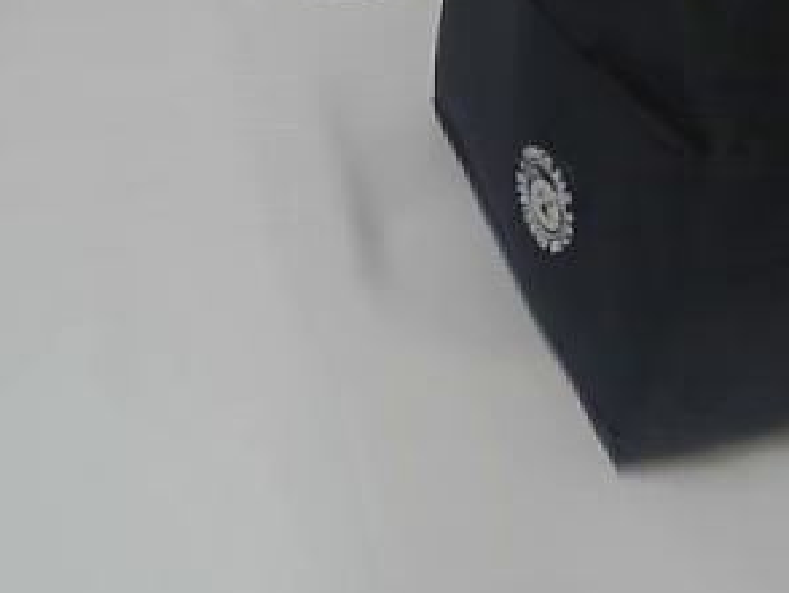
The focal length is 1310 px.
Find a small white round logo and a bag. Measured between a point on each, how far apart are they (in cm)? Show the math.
Small white round logo: pixel (546, 202), depth ≈ 40.6 cm
Bag: pixel (731, 103), depth ≈ 32.3 cm
Difference in the image plane ≈ 3.3 cm
Depth difference = 40.6 − 32.3 = 8.3 cm
Straight-line distance = √(difference in the image plane² + depth difference²) = √(3.3² + 8.3²) = 8.9 cm
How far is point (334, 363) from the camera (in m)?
0.476
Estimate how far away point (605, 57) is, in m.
0.355
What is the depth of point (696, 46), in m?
0.320
